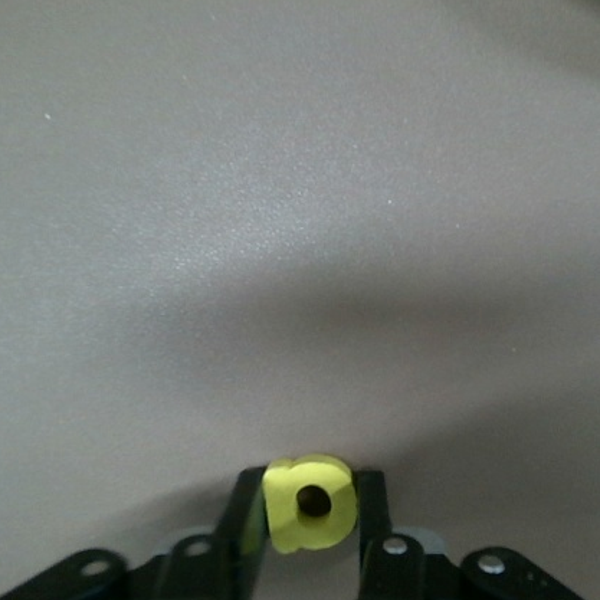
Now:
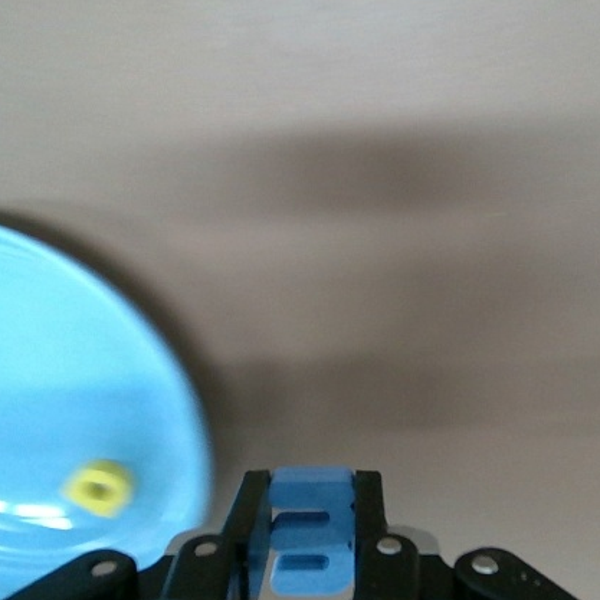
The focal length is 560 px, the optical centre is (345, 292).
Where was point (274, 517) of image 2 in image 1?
moved
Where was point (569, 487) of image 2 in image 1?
out of view
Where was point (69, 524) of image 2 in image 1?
out of view
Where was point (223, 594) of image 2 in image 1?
on the gripper
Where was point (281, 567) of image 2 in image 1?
moved
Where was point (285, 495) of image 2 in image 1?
moved
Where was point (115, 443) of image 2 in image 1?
out of view
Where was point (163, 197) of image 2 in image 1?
out of view
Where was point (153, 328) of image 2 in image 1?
out of view
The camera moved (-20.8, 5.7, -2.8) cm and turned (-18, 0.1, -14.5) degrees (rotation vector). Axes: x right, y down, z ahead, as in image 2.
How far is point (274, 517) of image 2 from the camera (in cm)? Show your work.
Match in image 1: it moved, so can't triangulate
Depth by eye: about 14.9 cm
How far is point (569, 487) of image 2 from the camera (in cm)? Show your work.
Match in image 1: out of view, so can't triangulate
Depth by eye: about 25.0 cm
